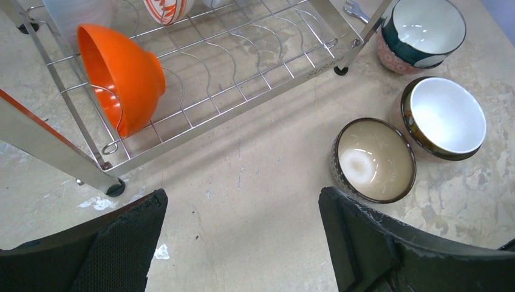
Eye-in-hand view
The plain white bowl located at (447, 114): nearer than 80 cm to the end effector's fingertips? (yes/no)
Yes
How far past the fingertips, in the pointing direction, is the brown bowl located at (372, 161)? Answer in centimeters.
It's 16.0 cm.
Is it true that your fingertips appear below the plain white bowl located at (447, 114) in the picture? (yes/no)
Yes.
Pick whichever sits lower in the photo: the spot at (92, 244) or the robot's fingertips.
The spot at (92, 244) is lower in the photo.
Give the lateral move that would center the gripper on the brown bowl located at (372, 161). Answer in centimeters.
Maybe 17.0 cm to the right.
